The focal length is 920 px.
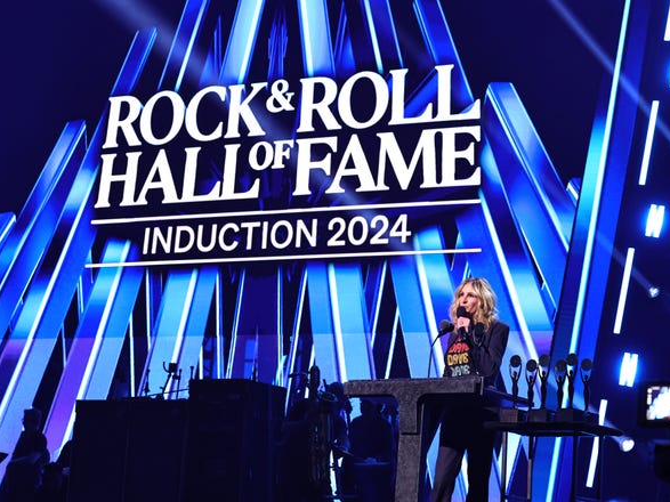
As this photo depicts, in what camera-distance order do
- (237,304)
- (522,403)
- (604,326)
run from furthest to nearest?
(237,304) → (604,326) → (522,403)

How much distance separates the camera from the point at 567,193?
6.31m

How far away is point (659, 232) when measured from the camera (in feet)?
19.1

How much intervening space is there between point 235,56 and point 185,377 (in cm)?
266

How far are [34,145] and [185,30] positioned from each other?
1608mm

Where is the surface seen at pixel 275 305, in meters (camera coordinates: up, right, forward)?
(-0.40, -0.44, 6.86)

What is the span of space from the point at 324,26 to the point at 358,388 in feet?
16.0

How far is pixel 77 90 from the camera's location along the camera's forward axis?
25.7 ft

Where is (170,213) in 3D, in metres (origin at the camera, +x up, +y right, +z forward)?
(0.30, -1.31, 7.34)

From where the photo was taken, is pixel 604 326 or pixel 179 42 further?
pixel 179 42

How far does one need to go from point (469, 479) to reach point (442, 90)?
396cm

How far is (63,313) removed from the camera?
7.23 meters

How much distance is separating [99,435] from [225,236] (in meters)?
1.92

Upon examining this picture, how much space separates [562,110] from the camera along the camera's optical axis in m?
6.49

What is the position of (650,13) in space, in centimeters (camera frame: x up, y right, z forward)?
(160, 212, 620)

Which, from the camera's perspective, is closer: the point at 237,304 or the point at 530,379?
the point at 530,379

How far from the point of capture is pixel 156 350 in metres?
6.97

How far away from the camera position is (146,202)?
7.40 metres

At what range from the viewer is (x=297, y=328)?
6.78 m

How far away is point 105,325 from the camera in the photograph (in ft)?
23.3

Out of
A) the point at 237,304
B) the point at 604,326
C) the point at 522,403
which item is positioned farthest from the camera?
the point at 237,304

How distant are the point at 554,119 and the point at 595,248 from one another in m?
1.03

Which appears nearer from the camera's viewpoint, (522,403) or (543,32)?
(522,403)
